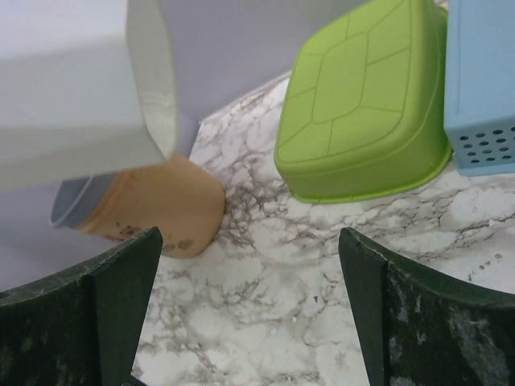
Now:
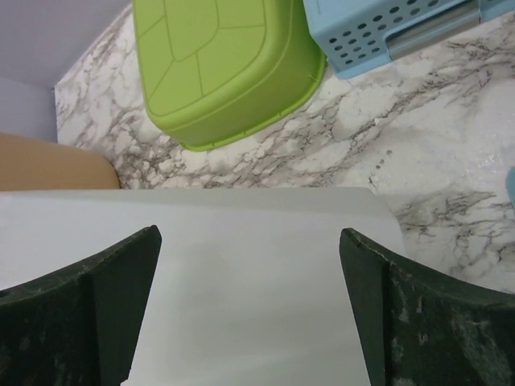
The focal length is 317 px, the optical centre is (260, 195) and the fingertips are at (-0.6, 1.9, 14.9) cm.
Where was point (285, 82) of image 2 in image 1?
[406, 163]
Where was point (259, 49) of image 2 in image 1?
[390, 130]
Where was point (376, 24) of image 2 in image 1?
[513, 134]
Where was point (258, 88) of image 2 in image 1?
[379, 162]
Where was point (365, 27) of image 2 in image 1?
[501, 134]
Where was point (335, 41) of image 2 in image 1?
[466, 139]
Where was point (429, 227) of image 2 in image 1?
out of view
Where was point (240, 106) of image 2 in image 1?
[357, 172]
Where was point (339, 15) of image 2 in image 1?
[477, 117]
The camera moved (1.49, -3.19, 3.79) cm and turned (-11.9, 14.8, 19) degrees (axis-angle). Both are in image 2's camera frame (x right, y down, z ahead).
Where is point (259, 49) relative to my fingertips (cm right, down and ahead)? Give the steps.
Match in image 1: (390, 130)
Lens distortion: small
With the camera's turn undone = (390, 130) rotated by (11.9, -14.8, -19) degrees = (270, 37)
Shift in y = 37 − 49 = -12 px
Pixels from centre = 37 − 195 = -158 px
Depth = (focal length × move down − pixels from centre × move ahead) ÷ shift = (317 × (-3.19) − (-158) × 3.79) ÷ (-12) = (-1011.23 − (-598.82)) ÷ (-12) = -412.41 ÷ (-12) = 34.4 cm
Right of the camera = (x − centre x) × depth ÷ focal length = (259 − 260) × 34.4 ÷ 317 = -0.1 cm
Down from the camera = (y − centre y) × depth ÷ focal length = (49 − 195) × 34.4 ÷ 317 = -15.8 cm
Offset = (right, down, depth) − fingertips = (-0.1, -15.8, 34.4) − (-0.6, 1.9, 14.9) = (0.5, -17.7, 19.5) cm
Between the fingers? no
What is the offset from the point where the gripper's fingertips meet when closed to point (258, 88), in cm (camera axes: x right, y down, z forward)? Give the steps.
Match in image 1: (379, 162)
Lens distortion: small
With the camera's turn undone = (379, 162) rotated by (11.9, -14.8, -19) degrees = (269, 73)
Shift in y = 73 − 88 = -15 px
Pixels from centre = 73 − 195 = -122 px
Depth = (focal length × move down − pixels from centre × move ahead) ÷ shift = (317 × (-3.19) − (-122) × 3.79) ÷ (-15) = (-1011.23 − (-462.38)) ÷ (-15) = -548.85 ÷ (-15) = 36.6 cm
Right of the camera = (x − centre x) × depth ÷ focal length = (258 − 260) × 36.6 ÷ 317 = -0.2 cm
Down from the camera = (y − centre y) × depth ÷ focal length = (88 − 195) × 36.6 ÷ 317 = -12.4 cm
Offset = (right, down, depth) − fingertips = (-0.2, -12.4, 36.6) − (-0.6, 1.9, 14.9) = (0.4, -14.3, 21.7) cm
Between the fingers? no
